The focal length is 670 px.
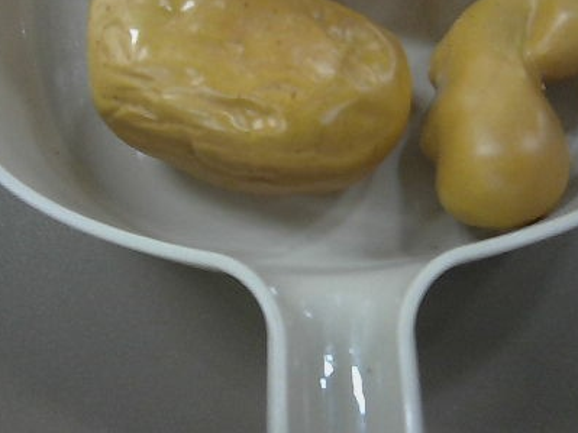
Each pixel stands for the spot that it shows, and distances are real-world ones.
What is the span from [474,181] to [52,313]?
0.134 meters

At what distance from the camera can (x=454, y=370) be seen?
0.203 meters

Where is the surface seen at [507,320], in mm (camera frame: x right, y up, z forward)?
(67, -32, 207)

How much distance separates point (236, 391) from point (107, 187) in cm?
7.7

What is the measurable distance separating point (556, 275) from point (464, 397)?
0.157 feet

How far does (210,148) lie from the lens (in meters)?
0.178

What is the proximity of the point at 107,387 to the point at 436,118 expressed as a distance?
0.417 ft

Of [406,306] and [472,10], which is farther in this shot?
[472,10]

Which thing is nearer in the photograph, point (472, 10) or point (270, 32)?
point (270, 32)

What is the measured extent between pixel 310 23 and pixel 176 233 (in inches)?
3.06

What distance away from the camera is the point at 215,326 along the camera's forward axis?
0.209 meters

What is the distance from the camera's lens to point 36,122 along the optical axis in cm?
21.7

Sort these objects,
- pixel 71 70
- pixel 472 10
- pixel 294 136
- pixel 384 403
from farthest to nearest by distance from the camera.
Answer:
pixel 71 70 → pixel 472 10 → pixel 294 136 → pixel 384 403

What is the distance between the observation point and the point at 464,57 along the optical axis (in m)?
0.195

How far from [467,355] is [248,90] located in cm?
10.3

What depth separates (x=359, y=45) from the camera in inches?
7.17

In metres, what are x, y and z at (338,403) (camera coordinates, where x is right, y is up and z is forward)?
(0.011, -0.040, 0.144)

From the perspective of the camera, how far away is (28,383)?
206mm

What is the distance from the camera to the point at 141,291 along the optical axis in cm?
21.2

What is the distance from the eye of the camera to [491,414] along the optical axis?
0.655 ft

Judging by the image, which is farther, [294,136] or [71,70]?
[71,70]

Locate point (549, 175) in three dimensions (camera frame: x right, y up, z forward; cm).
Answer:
(7.0, 1.1, 18.0)

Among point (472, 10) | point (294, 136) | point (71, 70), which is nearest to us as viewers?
point (294, 136)
